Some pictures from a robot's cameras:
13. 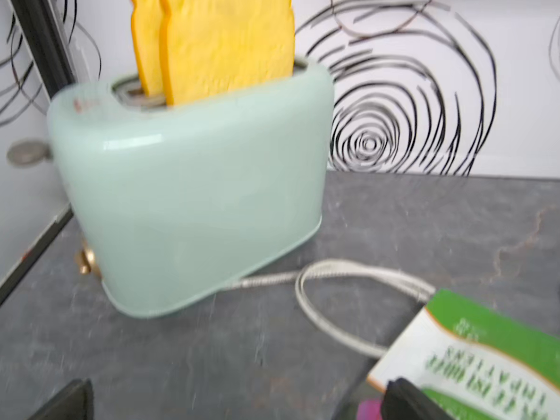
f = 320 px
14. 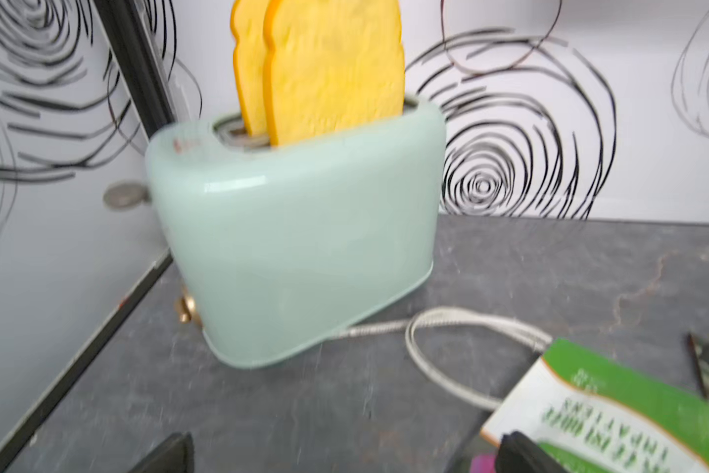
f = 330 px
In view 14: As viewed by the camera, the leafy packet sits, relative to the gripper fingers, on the right.
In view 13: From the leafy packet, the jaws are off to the left as seen in the photo.
